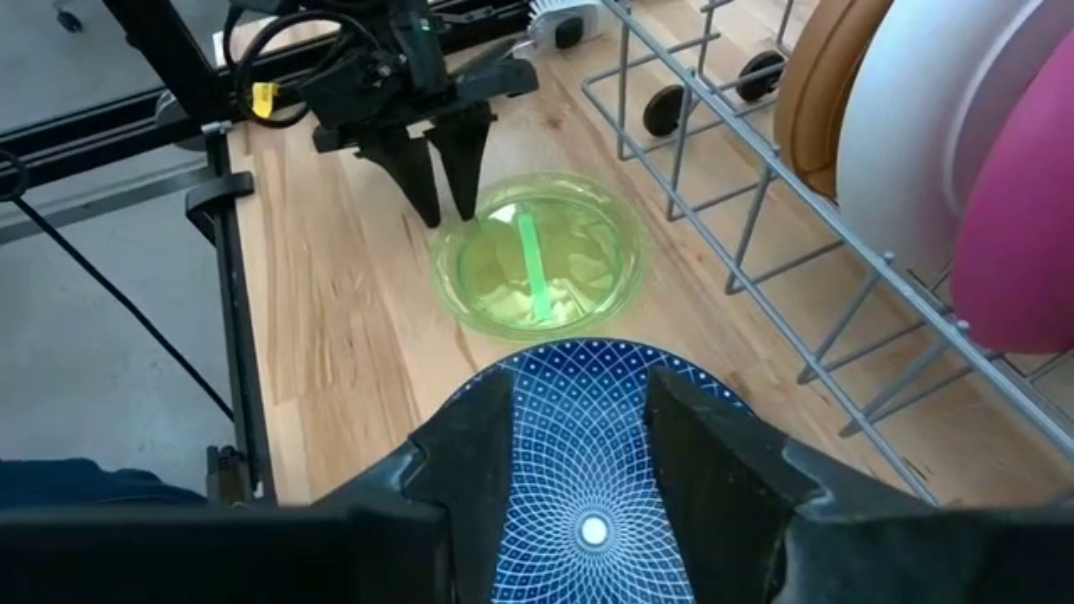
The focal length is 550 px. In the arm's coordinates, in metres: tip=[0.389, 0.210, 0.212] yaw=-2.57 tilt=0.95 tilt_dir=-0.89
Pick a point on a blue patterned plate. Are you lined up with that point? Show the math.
Blue patterned plate: pixel (588, 546)
Where the gripper would land if it went straight down: (617, 553)
Error right in the picture ≈ -0.015 m
Error up in the picture ≈ 0.004 m
Picture right, in the arm's axes = (cos(yaw), sin(yaw)) = (cos(-2.57), sin(-2.57)) = (-0.841, -0.541)
Picture up, in the arm's axes = (-sin(yaw), cos(yaw)) = (0.541, -0.841)
Move = error right * picture right + error up * picture up = -0.015 * (-0.841, -0.541) + 0.004 * (0.541, -0.841) = (0.015, 0.005) m
Goal = tip + move = (0.389, 0.210) + (0.015, 0.005) = (0.404, 0.215) m
Length of the move = sqrt(0.015^2 + 0.005^2) = 0.016 m
Lined up (within 0.02 m)? 0.016 < 0.02, so yes
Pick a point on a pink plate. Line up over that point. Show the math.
Pink plate: pixel (1012, 277)
Where the gripper would land if it went straight down: (617, 553)
Error right in the picture ≈ 0.178 m
Error up in the picture ≈ 0.090 m
Picture right, in the arm's axes = (cos(yaw), sin(yaw)) = (cos(-2.57), sin(-2.57)) = (-0.841, -0.541)
Picture up, in the arm's axes = (-sin(yaw), cos(yaw)) = (0.541, -0.841)
Move = error right * picture right + error up * picture up = 0.178 * (-0.841, -0.541) + 0.090 * (0.541, -0.841) = (-0.101, -0.172) m
Goal = tip + move = (0.389, 0.210) + (-0.101, -0.172) = (0.288, 0.038) m
Length of the move = sqrt((-0.101)^2 + (-0.172)^2) = 0.199 m
Lined up to begin with (within 0.02 m)? 0.199 >= 0.02, so no
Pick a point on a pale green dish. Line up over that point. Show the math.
Pale green dish: pixel (539, 262)
Where the gripper would land if it went straight down: (617, 553)
Error right in the picture ≈ -0.042 m
Error up in the picture ≈ 0.198 m
Picture right, in the arm's axes = (cos(yaw), sin(yaw)) = (cos(-2.57), sin(-2.57)) = (-0.841, -0.541)
Picture up, in the arm's axes = (-sin(yaw), cos(yaw)) = (0.541, -0.841)
Move = error right * picture right + error up * picture up = -0.042 * (-0.841, -0.541) + 0.198 * (0.541, -0.841) = (0.142, -0.144) m
Goal = tip + move = (0.389, 0.210) + (0.142, -0.144) = (0.531, 0.066) m
Length of the move = sqrt(0.142^2 + (-0.144)^2) = 0.202 m
Lined up to begin with (within 0.02 m)? 0.202 >= 0.02, so no
